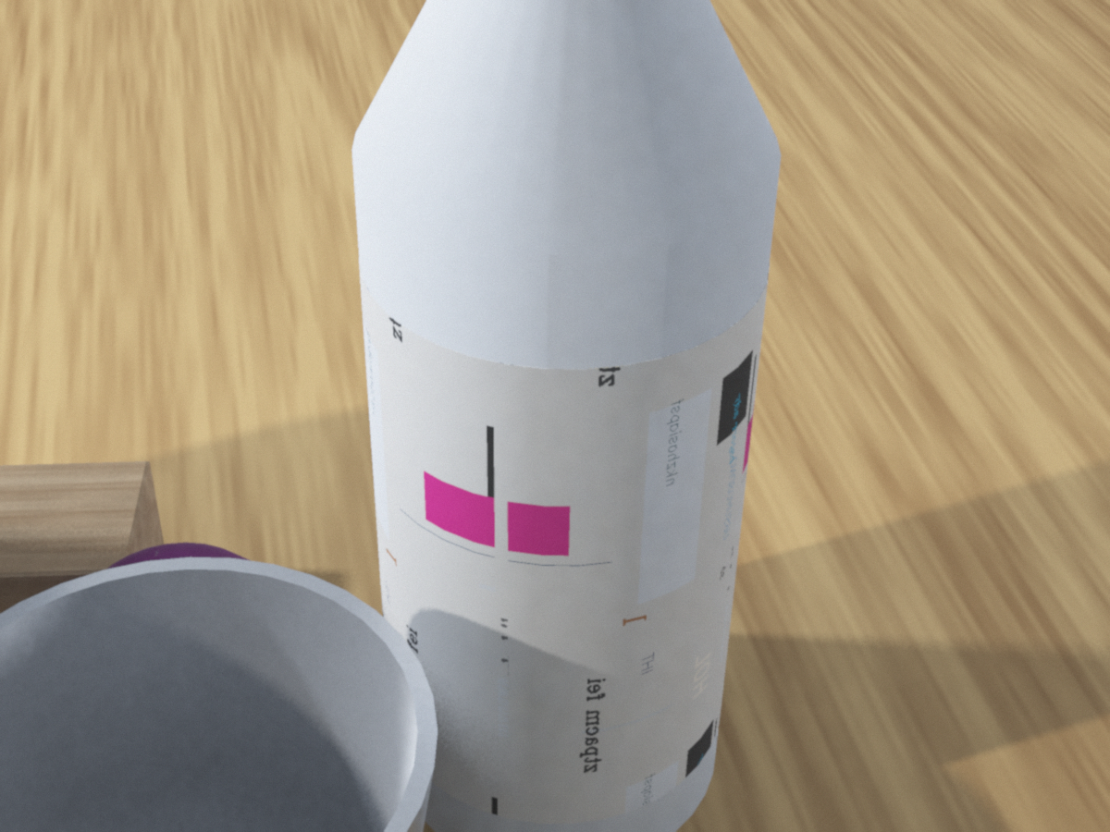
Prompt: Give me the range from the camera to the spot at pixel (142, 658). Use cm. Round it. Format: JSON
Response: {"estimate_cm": 28}

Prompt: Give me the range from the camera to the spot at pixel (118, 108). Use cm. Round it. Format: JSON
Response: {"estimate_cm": 59}

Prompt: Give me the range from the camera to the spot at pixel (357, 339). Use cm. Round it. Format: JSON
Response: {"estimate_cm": 47}

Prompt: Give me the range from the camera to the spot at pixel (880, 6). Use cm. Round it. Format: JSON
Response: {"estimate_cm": 68}

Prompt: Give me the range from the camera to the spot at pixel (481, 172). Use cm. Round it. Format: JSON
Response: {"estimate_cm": 24}

